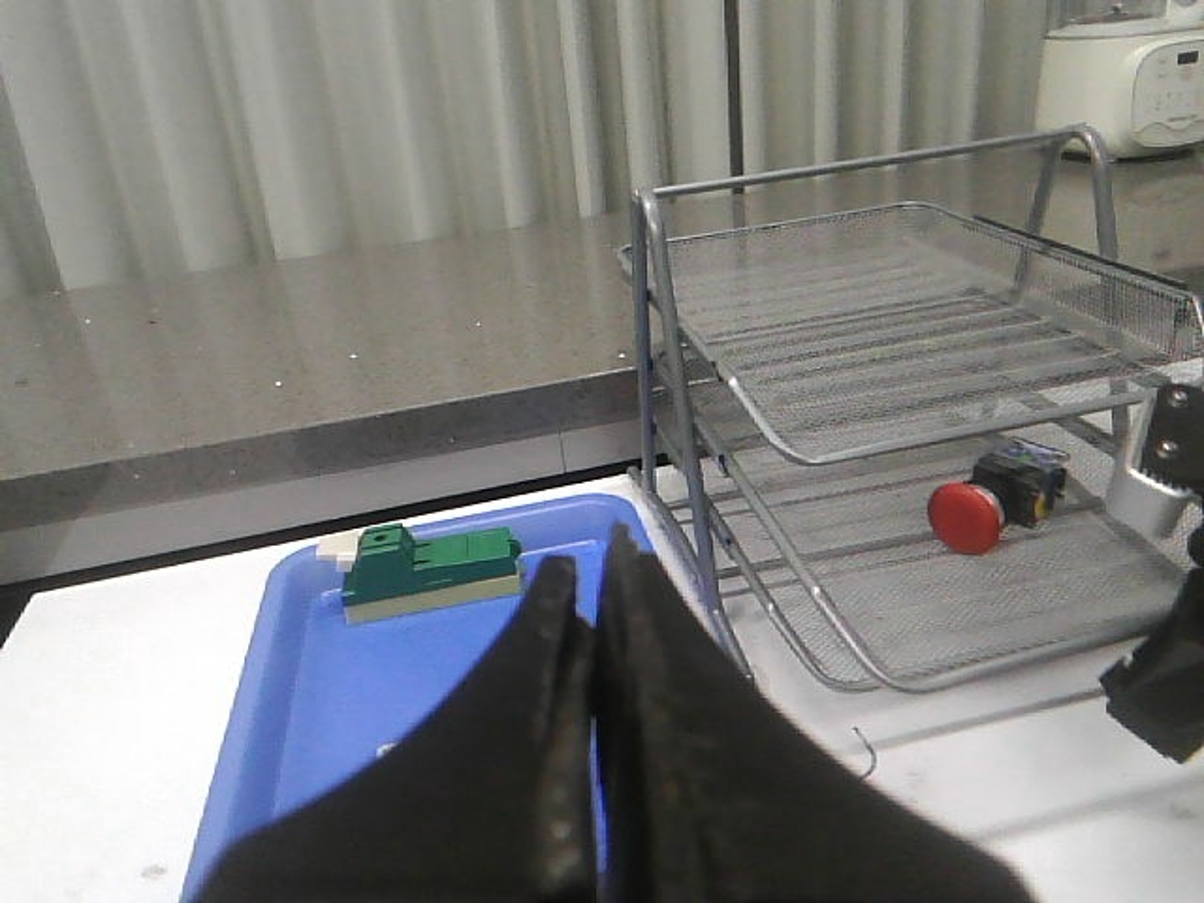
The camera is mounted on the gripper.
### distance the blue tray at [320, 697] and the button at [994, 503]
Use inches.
17

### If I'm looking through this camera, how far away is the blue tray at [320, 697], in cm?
56

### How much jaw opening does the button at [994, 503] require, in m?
0.05

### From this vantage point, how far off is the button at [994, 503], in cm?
56

